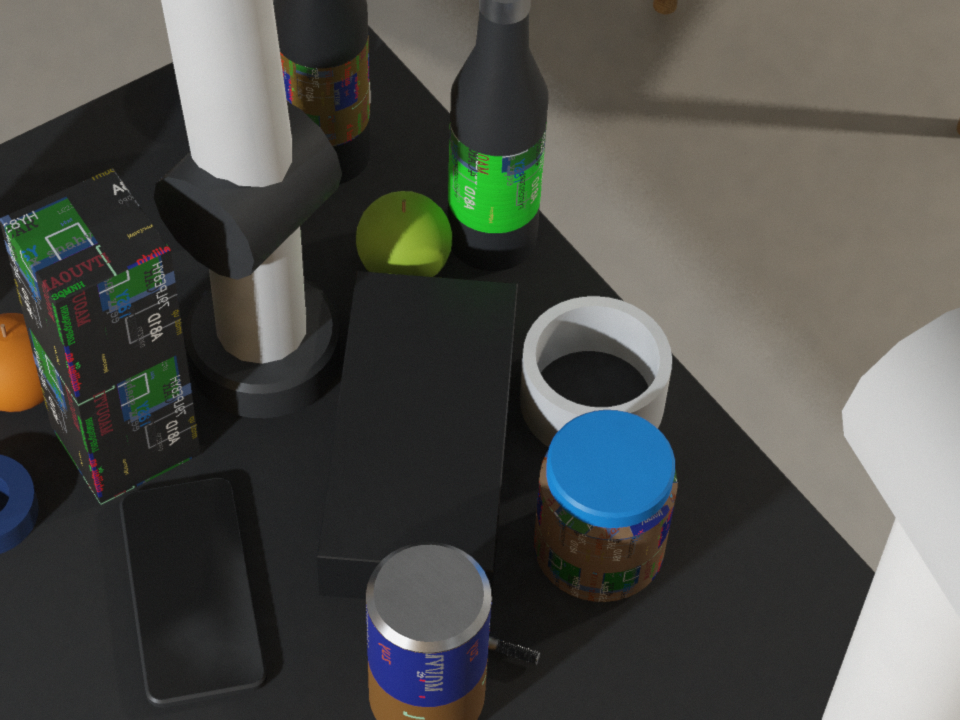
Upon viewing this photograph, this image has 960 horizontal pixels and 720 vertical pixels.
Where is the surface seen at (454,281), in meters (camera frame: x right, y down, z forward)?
(-0.016, -0.049, 1.320)

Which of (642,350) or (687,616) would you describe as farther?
(642,350)

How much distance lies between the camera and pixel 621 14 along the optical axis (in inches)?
96.69

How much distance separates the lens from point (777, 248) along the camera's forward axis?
89.06 inches

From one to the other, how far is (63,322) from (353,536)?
21.2cm

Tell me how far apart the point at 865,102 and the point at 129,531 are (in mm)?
1362

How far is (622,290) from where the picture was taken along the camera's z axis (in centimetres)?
222.4

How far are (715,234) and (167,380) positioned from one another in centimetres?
114.9

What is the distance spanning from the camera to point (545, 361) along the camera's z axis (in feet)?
4.381

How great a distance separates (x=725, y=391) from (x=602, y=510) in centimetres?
100.5

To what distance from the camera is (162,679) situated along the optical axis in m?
1.199

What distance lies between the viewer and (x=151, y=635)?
47.82 inches

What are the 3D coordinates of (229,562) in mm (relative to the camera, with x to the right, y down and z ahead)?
(-148, 119, 1244)

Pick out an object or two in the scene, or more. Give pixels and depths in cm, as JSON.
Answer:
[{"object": "bottle", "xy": [497, 142], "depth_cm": 128.0}, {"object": "box", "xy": [418, 424], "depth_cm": 125.8}]

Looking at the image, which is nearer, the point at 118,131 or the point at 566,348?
the point at 566,348

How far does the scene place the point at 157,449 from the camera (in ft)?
4.146

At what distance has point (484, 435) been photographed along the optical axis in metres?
1.255

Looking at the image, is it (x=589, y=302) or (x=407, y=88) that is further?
(x=407, y=88)
